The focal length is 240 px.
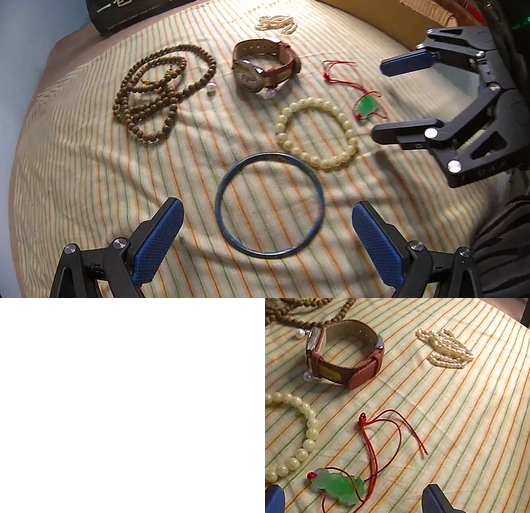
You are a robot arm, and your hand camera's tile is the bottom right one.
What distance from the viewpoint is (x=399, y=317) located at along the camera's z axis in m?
0.226

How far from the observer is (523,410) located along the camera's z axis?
193 mm

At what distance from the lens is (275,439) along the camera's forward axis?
133 millimetres

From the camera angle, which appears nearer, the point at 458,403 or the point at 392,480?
the point at 392,480

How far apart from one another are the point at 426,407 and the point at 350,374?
5.9 centimetres

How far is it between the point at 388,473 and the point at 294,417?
2.81 inches

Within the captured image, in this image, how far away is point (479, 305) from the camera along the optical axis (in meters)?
0.284

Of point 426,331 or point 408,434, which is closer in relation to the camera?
point 408,434

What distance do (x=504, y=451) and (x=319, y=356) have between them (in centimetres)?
15.1

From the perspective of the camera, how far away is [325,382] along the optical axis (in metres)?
0.164

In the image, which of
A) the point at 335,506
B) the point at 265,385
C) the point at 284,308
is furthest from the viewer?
the point at 284,308

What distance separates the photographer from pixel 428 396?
175mm

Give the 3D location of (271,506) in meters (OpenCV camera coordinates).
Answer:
(-0.052, 0.042, 0.081)

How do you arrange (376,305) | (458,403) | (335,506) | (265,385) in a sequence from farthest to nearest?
(376,305)
(458,403)
(265,385)
(335,506)

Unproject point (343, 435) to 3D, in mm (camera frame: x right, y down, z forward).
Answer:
(-34, 19, 144)

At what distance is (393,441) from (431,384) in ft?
0.194

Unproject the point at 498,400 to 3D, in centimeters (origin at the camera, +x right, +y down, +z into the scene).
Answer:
(8.7, -0.5, 19.0)

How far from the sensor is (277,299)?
0.705 feet

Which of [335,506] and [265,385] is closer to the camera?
[335,506]

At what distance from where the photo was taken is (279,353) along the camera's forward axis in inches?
6.82

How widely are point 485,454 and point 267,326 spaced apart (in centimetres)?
21.4

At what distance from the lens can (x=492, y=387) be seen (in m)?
0.198

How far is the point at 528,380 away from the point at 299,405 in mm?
218
